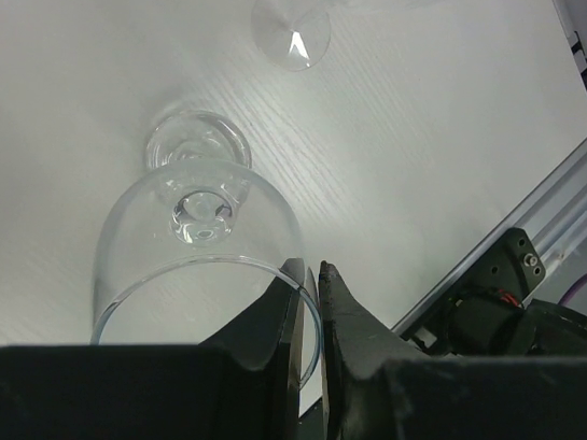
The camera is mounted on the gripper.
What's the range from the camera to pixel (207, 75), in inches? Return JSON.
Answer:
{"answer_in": 11.3}
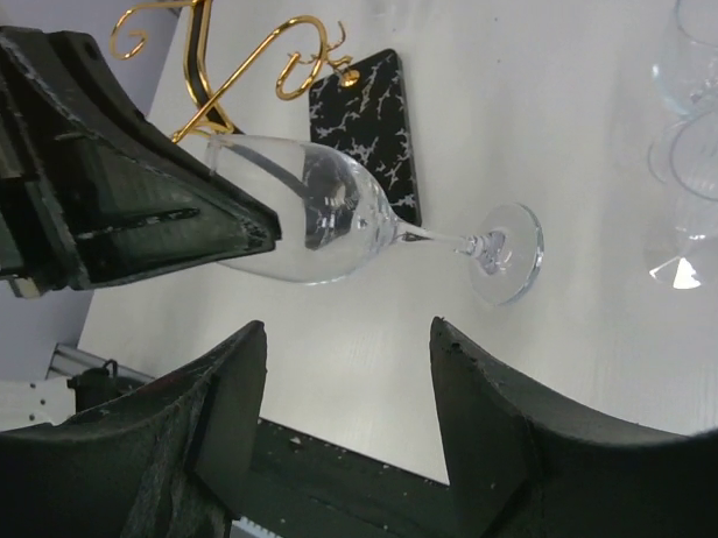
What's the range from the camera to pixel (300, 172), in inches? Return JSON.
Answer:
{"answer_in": 8.7}
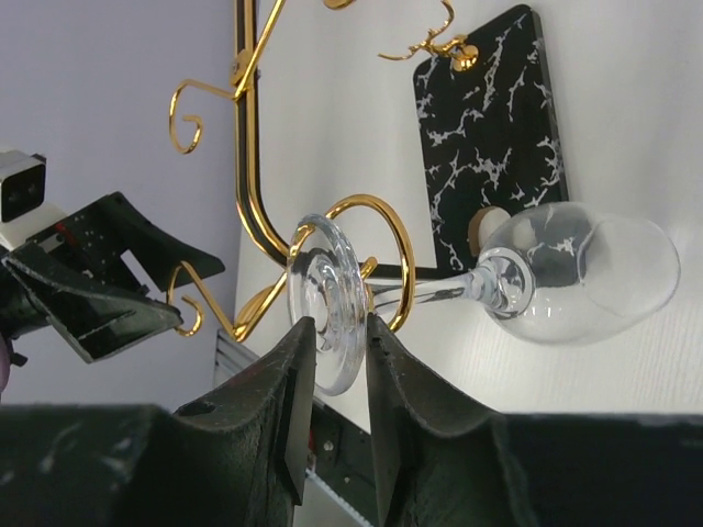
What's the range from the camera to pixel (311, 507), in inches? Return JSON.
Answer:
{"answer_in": 26.6}
